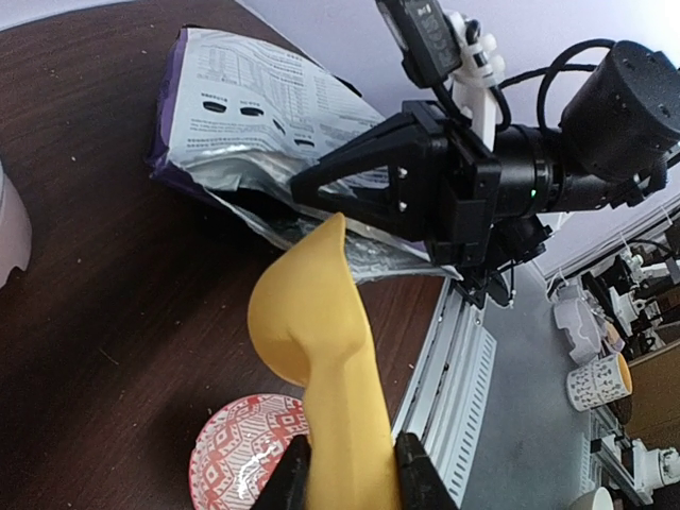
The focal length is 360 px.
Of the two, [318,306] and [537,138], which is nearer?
[318,306]

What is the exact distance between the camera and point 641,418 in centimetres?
184.7

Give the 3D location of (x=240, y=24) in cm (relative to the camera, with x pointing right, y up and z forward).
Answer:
(-20.6, 45.7, 55.4)

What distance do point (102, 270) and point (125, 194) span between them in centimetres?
8.2

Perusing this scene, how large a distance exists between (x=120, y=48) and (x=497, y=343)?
0.701 metres

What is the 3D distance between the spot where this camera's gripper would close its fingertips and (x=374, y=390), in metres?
0.019

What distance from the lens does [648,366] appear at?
211.9cm

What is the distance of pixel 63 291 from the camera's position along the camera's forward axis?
8.52 inches

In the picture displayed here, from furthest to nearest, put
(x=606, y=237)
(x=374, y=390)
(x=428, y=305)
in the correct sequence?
(x=606, y=237), (x=428, y=305), (x=374, y=390)

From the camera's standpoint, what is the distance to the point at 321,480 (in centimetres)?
7.4

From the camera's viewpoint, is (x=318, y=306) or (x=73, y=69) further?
(x=73, y=69)

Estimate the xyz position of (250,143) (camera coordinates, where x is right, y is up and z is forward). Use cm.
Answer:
(-6.7, 8.3, 22.8)

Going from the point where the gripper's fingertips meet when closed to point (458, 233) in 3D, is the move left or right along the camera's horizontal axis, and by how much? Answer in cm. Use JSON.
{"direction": "right", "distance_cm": 5.4}

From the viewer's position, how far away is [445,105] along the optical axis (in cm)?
17.5

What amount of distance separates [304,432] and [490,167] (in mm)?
216

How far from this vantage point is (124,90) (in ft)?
1.095

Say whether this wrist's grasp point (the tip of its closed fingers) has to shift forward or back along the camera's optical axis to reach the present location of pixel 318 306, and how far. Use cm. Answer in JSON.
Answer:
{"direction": "forward", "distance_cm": 2.7}

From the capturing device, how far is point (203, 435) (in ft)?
0.616

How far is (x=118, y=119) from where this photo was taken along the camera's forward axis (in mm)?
313

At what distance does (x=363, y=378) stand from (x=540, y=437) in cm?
53.4

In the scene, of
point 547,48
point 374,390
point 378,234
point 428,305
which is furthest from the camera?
point 547,48

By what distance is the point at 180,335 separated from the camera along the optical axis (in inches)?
10.33

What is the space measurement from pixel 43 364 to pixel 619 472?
3.269ft

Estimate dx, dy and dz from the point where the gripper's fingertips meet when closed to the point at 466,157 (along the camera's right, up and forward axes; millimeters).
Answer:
(55, 105, 67)

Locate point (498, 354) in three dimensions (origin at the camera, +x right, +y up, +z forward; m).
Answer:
(0.227, -0.134, 0.501)

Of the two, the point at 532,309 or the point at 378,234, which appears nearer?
the point at 378,234

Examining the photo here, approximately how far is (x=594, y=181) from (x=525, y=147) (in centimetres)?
5.6
